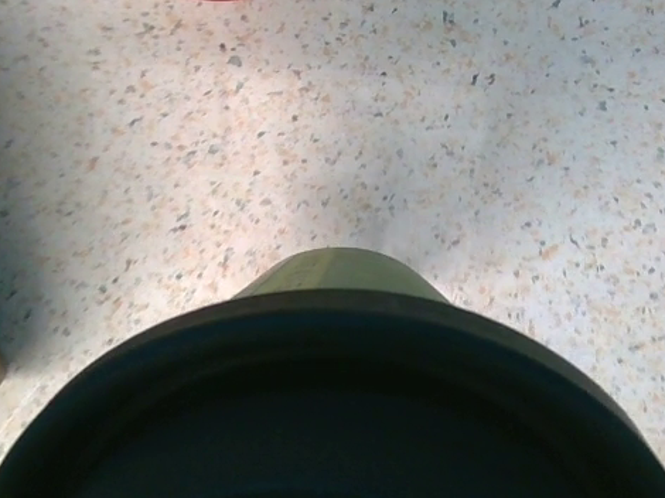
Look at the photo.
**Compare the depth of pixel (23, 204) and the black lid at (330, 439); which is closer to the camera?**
black lid at (330, 439)

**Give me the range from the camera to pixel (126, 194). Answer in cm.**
22.6

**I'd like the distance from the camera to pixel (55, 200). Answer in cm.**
22.6

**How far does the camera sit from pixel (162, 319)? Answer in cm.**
23.0

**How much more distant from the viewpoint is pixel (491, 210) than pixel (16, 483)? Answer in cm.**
16.5

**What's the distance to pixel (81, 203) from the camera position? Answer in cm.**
22.6

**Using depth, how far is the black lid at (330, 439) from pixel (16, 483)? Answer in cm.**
4.1

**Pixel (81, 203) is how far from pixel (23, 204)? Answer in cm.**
2.4

